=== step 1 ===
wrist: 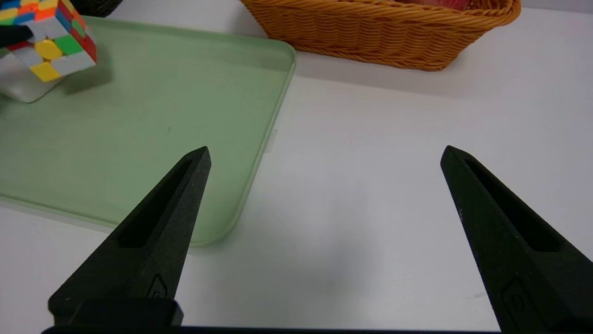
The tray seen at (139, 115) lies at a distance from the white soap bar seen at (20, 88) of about 5.2 inches.
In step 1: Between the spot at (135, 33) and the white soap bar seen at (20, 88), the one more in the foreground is the white soap bar seen at (20, 88).
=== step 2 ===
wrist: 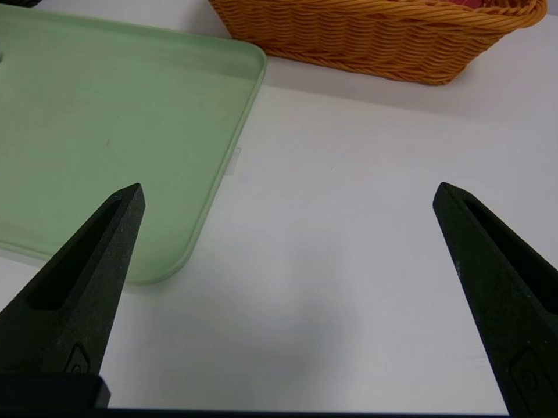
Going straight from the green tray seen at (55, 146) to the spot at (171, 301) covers 7.0 inches.
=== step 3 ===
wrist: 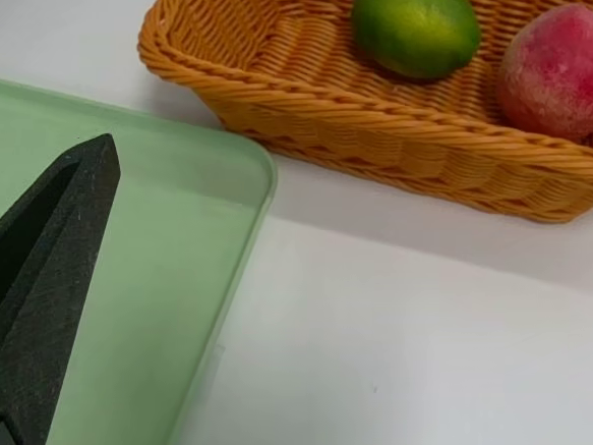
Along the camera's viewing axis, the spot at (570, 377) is 13.0 inches out.
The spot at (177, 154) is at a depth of 15.9 inches.
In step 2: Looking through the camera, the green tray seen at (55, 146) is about 12.1 inches away.
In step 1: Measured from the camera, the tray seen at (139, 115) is 12.8 inches away.
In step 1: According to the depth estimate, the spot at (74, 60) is 11.8 inches from the camera.
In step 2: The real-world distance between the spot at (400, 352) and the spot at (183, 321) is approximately 5.3 inches.
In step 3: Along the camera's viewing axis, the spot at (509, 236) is 14.9 inches out.
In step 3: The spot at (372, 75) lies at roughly 17.5 inches from the camera.
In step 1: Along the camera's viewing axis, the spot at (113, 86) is 13.9 inches out.
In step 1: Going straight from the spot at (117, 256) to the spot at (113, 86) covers 14.0 inches.
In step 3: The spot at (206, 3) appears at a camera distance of 15.3 inches.
